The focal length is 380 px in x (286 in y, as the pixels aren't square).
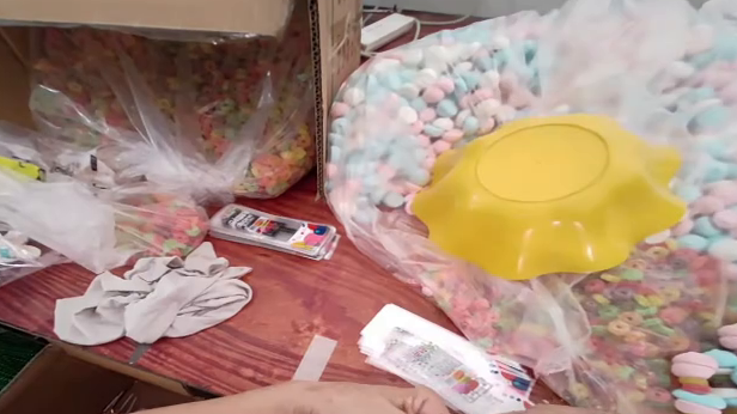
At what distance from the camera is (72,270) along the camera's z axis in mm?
397

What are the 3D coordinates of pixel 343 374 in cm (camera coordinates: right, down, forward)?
(-2.0, 20.4, 31.5)

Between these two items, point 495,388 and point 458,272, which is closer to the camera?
point 495,388

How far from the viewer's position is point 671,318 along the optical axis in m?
0.354

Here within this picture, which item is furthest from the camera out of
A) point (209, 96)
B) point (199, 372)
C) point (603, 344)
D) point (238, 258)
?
point (209, 96)

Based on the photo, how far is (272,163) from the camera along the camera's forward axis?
0.491 metres

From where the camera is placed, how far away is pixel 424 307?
392mm

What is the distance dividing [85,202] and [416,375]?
35.8 centimetres

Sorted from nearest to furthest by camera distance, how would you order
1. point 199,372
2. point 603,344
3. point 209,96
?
point 199,372 → point 603,344 → point 209,96

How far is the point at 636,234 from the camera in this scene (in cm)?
40.4

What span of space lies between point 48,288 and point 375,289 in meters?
0.380

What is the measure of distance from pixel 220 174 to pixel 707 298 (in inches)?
20.49

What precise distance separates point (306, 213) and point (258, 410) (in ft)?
1.130

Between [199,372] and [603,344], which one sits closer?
[199,372]

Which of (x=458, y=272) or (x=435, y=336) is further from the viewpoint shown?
(x=458, y=272)

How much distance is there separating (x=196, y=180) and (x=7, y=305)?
286 mm

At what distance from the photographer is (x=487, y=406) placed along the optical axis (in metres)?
0.303

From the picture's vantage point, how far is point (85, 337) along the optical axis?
317mm

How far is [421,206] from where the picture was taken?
48.8 centimetres

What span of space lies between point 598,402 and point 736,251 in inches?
9.43

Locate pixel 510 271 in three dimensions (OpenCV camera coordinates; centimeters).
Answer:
(15.3, 9.3, 42.2)

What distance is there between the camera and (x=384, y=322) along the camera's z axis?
370mm

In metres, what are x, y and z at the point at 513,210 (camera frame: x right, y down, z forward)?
(0.138, 0.008, 0.398)
